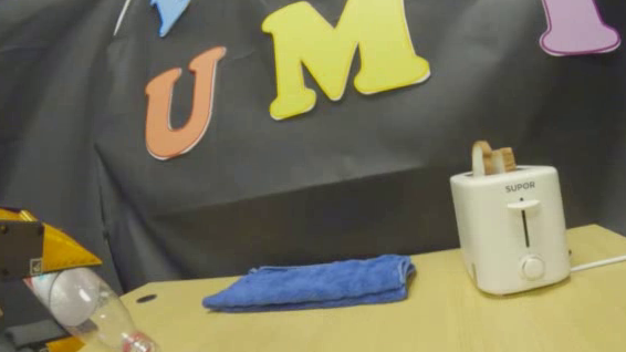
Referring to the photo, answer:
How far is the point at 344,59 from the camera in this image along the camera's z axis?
771 mm

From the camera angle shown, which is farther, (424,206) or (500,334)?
(424,206)

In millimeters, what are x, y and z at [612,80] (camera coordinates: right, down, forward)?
(526, -244, 501)

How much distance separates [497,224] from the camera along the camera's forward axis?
385mm

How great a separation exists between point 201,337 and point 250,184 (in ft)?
1.463

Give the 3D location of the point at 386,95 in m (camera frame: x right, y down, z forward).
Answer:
(0.140, -0.189, 0.727)

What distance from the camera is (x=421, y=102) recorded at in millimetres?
686

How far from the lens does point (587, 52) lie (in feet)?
1.699

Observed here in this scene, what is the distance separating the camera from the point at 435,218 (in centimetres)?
69.4

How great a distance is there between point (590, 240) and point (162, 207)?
105.9 centimetres

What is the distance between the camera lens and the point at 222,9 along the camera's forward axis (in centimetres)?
97.4

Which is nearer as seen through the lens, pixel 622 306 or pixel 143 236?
pixel 622 306

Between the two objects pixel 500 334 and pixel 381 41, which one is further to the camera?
pixel 381 41

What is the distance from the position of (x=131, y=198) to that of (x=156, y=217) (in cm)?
14.6

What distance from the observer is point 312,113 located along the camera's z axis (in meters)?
0.809

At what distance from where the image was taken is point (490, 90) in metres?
0.618

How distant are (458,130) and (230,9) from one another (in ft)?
2.562
